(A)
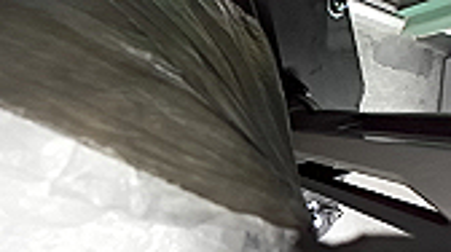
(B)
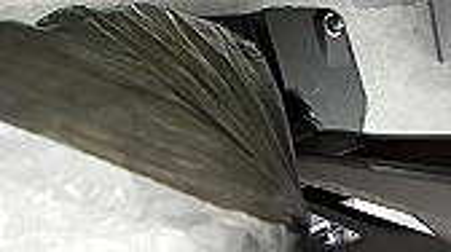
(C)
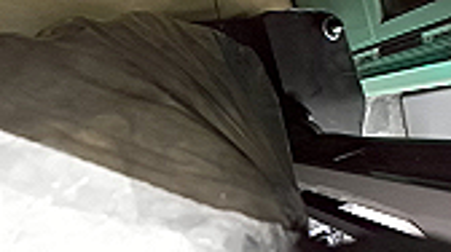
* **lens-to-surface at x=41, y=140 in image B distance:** 11 centimeters
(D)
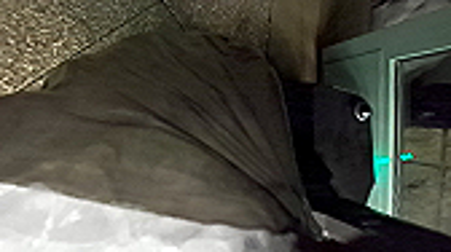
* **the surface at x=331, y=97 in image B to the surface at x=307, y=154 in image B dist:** 31 centimeters
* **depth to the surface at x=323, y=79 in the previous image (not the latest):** 55 centimeters
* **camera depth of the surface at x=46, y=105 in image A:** 10 centimeters
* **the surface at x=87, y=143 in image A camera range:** 10 centimeters
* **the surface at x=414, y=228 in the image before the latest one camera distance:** 19 centimeters
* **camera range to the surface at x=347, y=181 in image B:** 25 centimeters
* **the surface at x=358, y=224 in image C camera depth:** 22 centimeters
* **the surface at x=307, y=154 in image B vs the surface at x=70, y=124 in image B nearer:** The surface at x=70, y=124 in image B
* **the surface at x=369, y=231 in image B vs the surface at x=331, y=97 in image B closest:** The surface at x=369, y=231 in image B
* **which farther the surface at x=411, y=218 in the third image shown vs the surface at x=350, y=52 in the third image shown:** The surface at x=350, y=52 in the third image shown
